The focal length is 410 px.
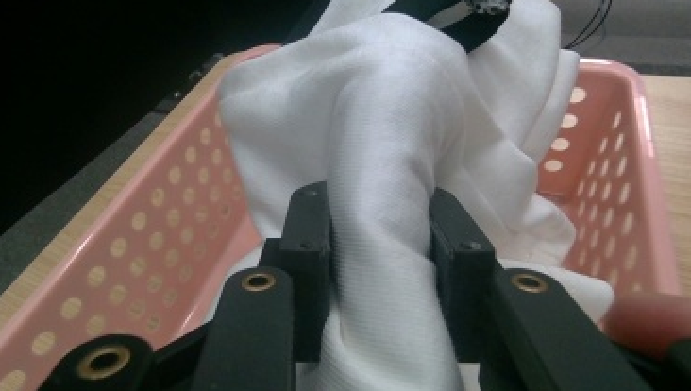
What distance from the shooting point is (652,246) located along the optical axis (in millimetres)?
130

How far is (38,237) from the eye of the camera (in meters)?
1.143

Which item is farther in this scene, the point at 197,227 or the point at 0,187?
the point at 0,187

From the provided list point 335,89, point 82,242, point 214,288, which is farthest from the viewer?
point 214,288

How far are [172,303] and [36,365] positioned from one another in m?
0.069

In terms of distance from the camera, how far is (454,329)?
75mm

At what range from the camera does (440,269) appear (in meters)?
0.077

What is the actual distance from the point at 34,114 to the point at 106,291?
118.0 cm

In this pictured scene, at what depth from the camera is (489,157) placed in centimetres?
10.8

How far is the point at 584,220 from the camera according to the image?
0.204 m

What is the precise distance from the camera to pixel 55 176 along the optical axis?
1.184 m

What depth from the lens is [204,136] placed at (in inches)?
8.76

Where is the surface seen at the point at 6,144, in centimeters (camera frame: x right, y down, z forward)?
(-88.9, -13.4, 104.4)

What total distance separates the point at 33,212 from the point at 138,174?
4.368ft

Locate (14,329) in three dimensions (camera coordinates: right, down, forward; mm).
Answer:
(-119, 48, 144)

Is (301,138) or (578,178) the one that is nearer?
(301,138)

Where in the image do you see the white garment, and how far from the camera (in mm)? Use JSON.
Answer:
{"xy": [389, 106], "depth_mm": 81}

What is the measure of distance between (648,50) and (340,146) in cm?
169.7
